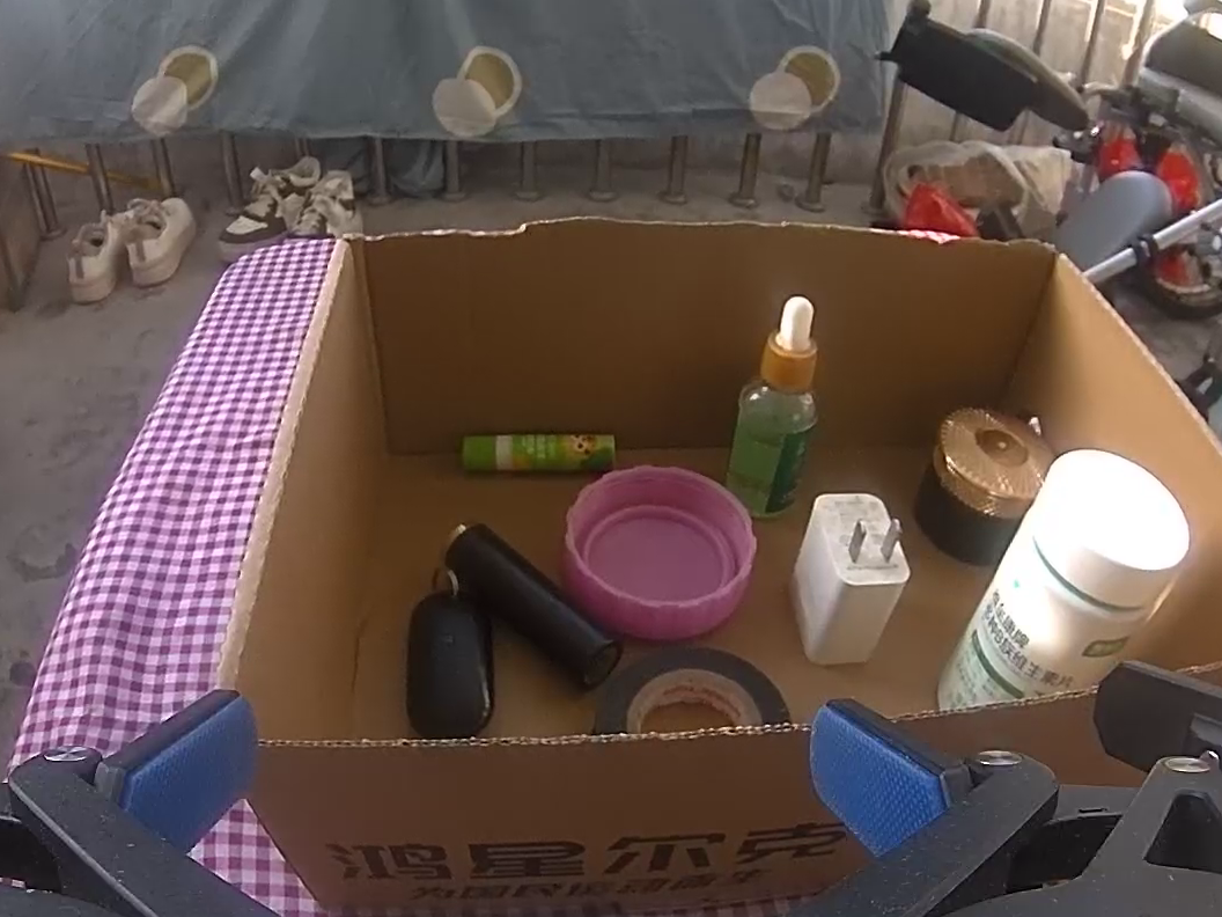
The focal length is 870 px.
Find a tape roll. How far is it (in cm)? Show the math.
Position in the image: (697, 689)
Edges: (602, 693), (772, 684)
Size in the image = √((772 − 602)² + (693 − 684)²) = 170 px
Actual size ≈ 5.6 cm
Depth = focal length × actual size ÷ size in the image = 870 × 5.6 ÷ 170 = 28.7 cm
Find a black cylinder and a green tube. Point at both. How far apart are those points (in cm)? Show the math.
Black cylinder: at (532, 604), depth ≈ 28.9 cm
Green tube: at (537, 450), depth ≈ 35.0 cm
Offset in the image plane ≈ 5.5 cm
Depth offset = 35.0 − 28.9 = 6.1 cm
Total distance = √(offset in the image plane² + depth offset²) = √(5.5² + 6.1²) = 8.2 cm
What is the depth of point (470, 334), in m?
0.328
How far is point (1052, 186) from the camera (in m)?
1.269
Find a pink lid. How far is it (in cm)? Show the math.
Position in the image: (659, 552)
Edges: (563, 547), (753, 561)
Size in the image = √((753 − 563)² + (561 − 547)²) = 191 px
Actual size ≈ 6.6 cm
Depth = focal length × actual size ÷ size in the image = 870 × 6.6 ÷ 191 = 30.1 cm
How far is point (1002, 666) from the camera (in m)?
0.238
